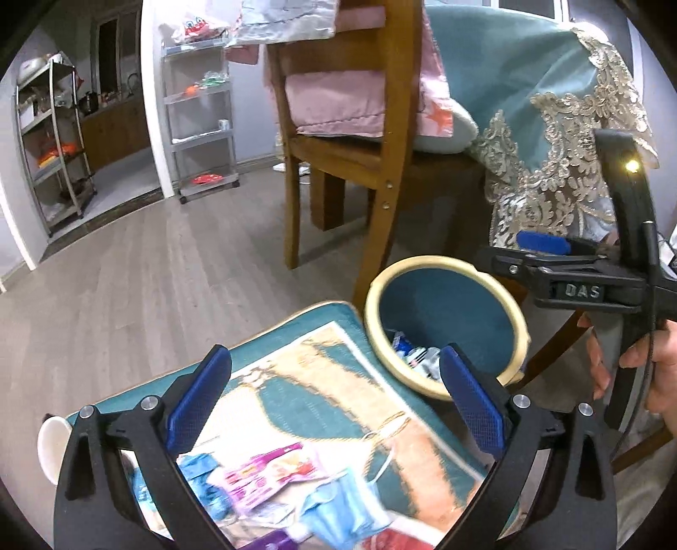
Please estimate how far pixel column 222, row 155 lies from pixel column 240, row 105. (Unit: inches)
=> 12.5 in
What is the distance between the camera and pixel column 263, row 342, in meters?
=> 0.336 m
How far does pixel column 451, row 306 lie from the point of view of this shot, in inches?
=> 18.7 in
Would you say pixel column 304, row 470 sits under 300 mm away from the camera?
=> Yep
